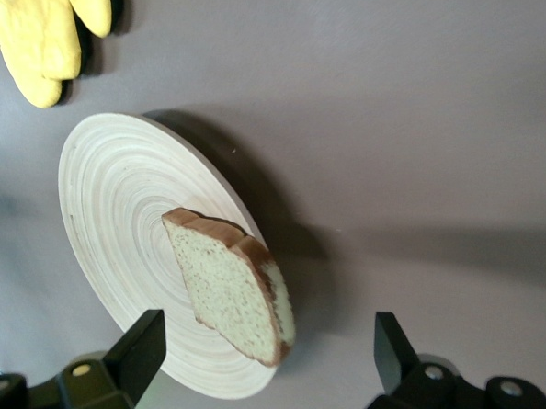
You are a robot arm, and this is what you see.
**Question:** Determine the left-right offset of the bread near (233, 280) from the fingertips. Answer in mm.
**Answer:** Around 33 mm to the left.

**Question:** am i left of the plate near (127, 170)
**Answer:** No

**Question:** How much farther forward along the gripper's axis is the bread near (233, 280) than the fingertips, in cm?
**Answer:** Looks like 8.8 cm.

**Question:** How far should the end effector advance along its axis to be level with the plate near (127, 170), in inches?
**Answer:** It's 7.0 in.

